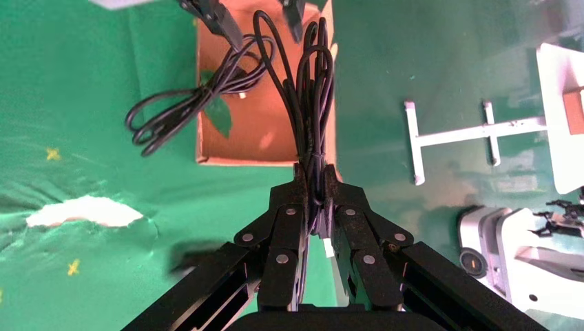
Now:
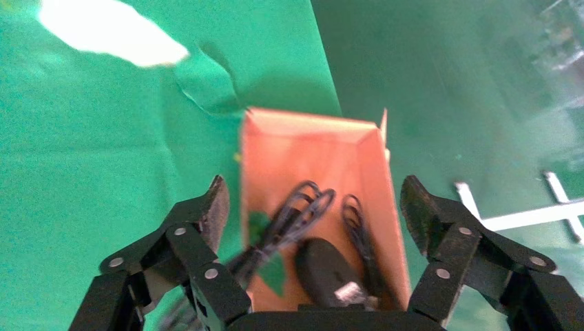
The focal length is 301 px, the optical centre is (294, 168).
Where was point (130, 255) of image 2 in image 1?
on the gripper
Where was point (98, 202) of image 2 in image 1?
[65, 35]
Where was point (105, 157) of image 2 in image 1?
out of view
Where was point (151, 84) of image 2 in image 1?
out of view
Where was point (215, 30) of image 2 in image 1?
out of view
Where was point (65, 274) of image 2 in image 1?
[45, 91]
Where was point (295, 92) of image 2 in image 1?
out of view
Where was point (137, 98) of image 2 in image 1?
out of view
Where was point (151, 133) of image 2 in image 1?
out of view
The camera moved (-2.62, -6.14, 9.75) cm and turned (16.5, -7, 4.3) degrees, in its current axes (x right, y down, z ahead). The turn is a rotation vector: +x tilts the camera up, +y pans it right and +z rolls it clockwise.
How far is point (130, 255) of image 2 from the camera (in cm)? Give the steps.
Match in image 1: it moves with the camera, so can't triangulate
Depth by eye ≈ 9.4 cm
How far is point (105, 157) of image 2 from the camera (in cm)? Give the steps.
Match in image 1: out of view, so can't triangulate
Depth by eye ≈ 31.9 cm
